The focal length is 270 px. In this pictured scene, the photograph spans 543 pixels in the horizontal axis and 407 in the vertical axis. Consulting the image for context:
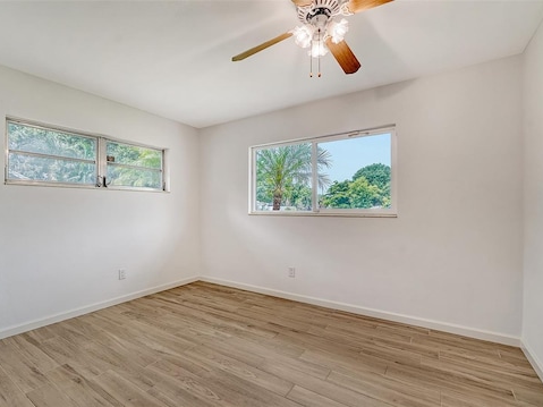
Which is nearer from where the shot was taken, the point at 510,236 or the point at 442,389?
the point at 442,389

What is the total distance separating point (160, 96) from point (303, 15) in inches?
82.1

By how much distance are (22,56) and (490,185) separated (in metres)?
4.20

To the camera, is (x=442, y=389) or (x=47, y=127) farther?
(x=47, y=127)

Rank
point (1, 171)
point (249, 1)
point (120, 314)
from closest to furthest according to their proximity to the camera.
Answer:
point (249, 1), point (1, 171), point (120, 314)

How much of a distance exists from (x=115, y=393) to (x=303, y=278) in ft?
7.44

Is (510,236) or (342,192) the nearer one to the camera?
(510,236)

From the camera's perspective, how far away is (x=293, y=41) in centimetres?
215

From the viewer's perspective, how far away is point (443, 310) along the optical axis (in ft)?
8.83

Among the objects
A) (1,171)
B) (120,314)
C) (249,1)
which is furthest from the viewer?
(120,314)

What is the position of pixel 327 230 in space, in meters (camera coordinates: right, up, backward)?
(0.64, -0.32, -3.27)

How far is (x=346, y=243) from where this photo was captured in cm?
314

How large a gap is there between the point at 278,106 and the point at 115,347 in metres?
3.13

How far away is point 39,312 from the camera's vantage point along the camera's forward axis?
2.43m

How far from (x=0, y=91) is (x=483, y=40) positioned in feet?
13.4

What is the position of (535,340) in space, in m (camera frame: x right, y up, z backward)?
(1.90, -1.00, -2.14)

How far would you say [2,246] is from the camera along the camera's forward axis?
7.24ft

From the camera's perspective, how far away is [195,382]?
1.76 m

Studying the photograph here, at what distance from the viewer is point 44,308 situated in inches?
97.4

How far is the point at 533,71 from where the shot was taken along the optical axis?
7.28 ft

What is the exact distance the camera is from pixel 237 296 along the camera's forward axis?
353 cm

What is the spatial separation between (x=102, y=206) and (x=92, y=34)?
1.84 m

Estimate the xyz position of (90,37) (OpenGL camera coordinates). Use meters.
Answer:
(-1.40, 1.27, -1.93)
